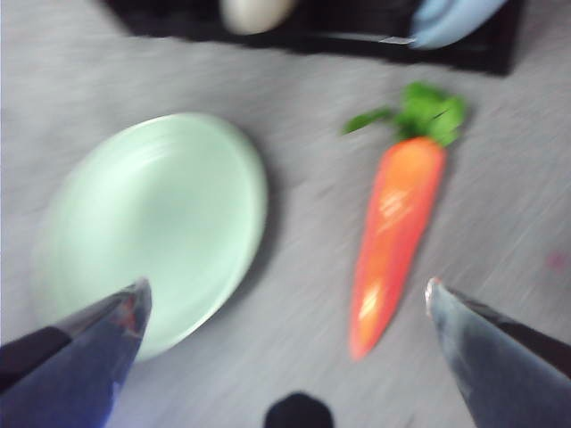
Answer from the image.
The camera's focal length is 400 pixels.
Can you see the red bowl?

No.

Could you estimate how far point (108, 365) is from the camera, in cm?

It's about 10.3 cm away.

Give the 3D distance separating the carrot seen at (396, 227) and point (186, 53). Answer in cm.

It's about 29.3 cm.

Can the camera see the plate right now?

Yes.

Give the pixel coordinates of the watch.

The camera can't see the watch from here.

